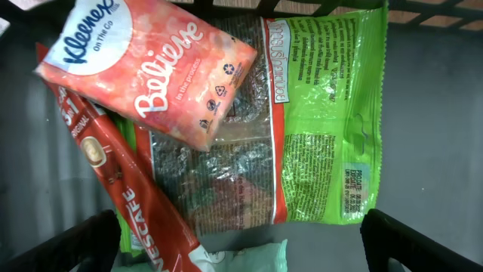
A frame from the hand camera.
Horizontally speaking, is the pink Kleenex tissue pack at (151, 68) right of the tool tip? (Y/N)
N

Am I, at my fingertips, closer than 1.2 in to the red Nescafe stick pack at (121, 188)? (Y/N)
N

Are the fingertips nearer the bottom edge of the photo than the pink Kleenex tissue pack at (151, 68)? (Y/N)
Y.

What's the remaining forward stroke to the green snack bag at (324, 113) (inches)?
Approximately 2.7 in.

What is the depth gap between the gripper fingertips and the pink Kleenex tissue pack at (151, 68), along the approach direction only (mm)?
25 mm forward.

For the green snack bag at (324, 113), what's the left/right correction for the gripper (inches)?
Approximately 2.0 in right.

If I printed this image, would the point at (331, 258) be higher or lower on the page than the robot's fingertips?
In the image, the point at (331, 258) appears lower than the robot's fingertips.

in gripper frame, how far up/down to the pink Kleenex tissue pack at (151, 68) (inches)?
Shift 2.1 in up.

